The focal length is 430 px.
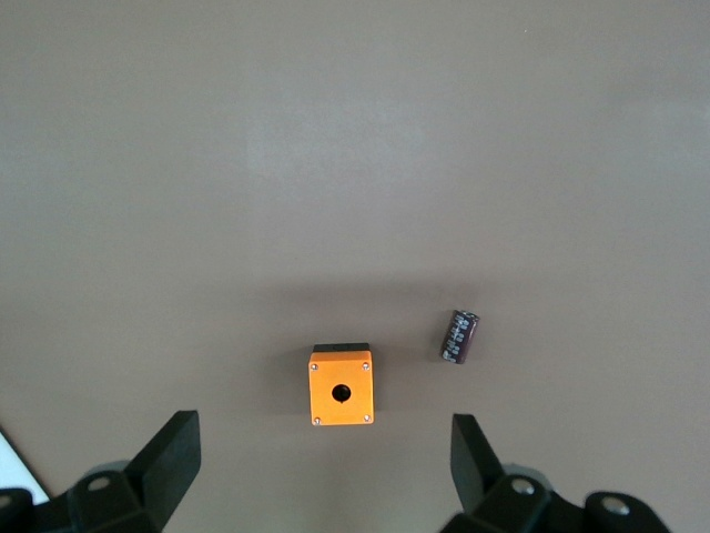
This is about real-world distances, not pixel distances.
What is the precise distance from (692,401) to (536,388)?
0.212 meters

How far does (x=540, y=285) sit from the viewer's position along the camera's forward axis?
54.0 centimetres

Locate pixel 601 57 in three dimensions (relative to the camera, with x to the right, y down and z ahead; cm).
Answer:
(28.5, -24.7, 49.7)

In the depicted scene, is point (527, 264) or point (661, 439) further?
point (661, 439)

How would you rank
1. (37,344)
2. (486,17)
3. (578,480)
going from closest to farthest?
1. (486,17)
2. (37,344)
3. (578,480)

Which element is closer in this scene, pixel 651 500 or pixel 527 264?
pixel 527 264

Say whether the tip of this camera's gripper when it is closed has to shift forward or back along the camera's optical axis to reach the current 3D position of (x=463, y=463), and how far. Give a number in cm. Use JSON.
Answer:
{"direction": "back", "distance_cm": 3.2}

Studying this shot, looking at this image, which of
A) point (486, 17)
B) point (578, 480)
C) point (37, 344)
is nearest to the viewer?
point (486, 17)

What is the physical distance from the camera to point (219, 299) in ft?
1.767

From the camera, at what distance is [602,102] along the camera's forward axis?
50.5cm

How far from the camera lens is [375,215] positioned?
0.524m

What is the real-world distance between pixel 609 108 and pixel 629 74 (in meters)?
0.043

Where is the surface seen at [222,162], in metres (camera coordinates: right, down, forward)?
(-0.162, -0.126, 0.512)

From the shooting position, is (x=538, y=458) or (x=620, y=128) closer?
(x=620, y=128)

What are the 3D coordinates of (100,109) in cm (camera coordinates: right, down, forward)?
(-30.3, -18.7, 50.0)

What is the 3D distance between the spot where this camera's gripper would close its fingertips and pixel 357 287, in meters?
0.376

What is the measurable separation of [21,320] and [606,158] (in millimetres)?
755

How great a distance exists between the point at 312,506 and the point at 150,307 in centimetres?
34.6

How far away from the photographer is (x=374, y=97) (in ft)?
1.646

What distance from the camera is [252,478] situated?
0.579 meters

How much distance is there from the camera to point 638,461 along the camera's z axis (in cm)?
58.0

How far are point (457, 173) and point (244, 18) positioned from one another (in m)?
0.304

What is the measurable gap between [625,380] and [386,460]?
0.333m

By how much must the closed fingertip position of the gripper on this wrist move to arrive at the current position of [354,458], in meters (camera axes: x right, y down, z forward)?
(0.006, 0.195, 0.411)

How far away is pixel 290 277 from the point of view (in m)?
0.535

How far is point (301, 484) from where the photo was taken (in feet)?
1.905

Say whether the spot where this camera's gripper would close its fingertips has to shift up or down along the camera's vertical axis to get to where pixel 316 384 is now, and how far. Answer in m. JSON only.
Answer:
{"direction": "down", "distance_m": 0.074}
